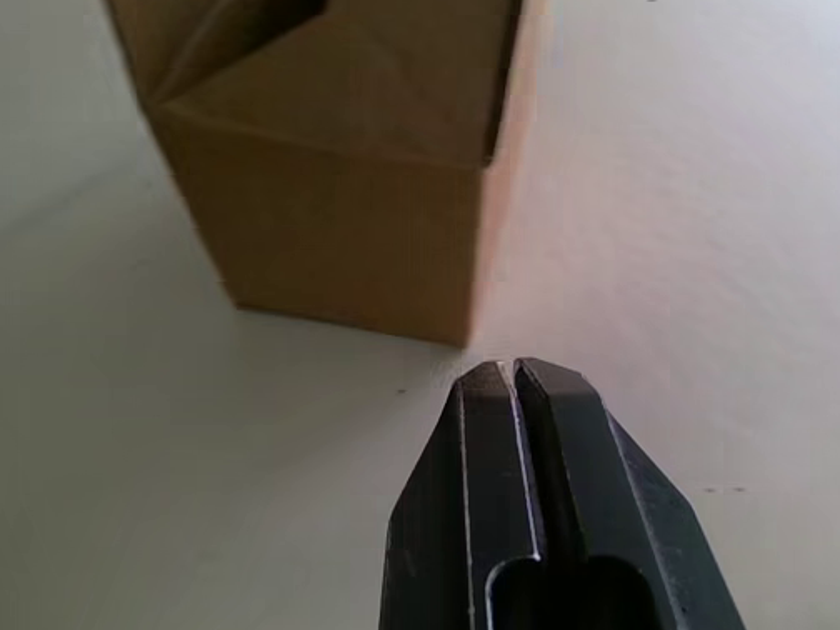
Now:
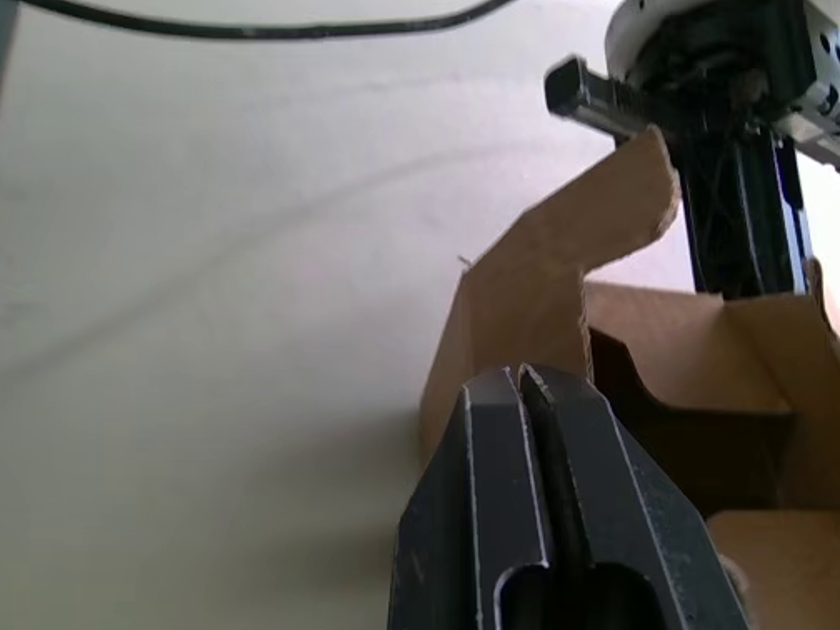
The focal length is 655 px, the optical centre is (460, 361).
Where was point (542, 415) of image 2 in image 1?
on the gripper
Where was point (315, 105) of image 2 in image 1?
out of view
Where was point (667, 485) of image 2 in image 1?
on the gripper
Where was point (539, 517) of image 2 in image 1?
on the gripper
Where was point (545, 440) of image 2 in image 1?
on the gripper
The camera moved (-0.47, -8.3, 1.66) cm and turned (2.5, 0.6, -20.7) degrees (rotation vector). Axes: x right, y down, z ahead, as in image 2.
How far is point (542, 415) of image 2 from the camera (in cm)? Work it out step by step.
In image 1: it moves with the camera, so can't triangulate
Depth by eye ≈ 7.6 cm
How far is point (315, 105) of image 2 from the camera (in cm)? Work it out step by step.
In image 1: out of view, so can't triangulate
Depth by eye ≈ 24.0 cm
